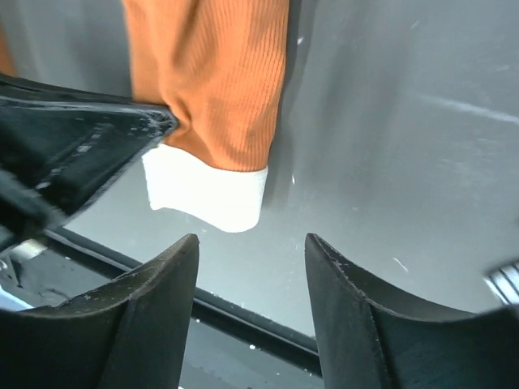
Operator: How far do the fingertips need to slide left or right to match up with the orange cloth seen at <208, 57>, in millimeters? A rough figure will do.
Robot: Left by 20 millimetres.
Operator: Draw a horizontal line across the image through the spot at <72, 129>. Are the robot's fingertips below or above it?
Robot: Below.
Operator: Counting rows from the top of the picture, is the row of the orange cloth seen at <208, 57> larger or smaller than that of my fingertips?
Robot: Smaller.
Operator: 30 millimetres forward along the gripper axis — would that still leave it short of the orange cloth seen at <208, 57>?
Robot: Yes.
